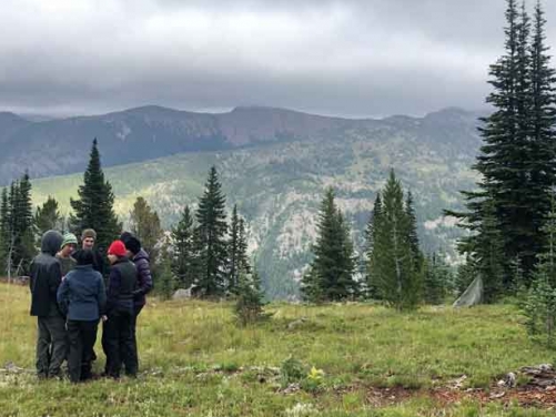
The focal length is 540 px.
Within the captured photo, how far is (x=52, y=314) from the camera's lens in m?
11.6

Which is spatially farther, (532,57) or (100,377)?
(532,57)

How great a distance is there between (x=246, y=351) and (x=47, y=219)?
62732 millimetres

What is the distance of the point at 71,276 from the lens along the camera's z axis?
11.4 m

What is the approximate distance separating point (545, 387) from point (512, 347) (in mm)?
4683

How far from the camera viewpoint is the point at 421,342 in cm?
1660

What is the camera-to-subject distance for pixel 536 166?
3351 cm

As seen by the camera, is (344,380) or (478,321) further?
(478,321)

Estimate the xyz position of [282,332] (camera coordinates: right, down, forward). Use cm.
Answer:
(12, 414, 1831)

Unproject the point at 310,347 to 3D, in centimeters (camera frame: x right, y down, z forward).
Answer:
(90, 397, 1565)

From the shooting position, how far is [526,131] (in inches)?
1356

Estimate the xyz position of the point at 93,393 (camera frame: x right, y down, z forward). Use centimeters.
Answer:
(-355, 356, 1032)

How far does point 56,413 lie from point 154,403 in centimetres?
170

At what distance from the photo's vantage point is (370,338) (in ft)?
55.9

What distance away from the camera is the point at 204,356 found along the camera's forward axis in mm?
14413

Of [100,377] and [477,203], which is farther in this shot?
[477,203]

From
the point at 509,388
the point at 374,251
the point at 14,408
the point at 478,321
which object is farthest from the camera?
the point at 374,251

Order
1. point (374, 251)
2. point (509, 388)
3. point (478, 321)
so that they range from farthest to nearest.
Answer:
point (374, 251) > point (478, 321) > point (509, 388)

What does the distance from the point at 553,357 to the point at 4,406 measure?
1268 cm

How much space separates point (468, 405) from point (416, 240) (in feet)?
183

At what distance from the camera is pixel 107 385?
35.6 ft

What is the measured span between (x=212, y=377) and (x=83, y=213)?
1973 inches

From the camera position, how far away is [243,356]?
14259 mm
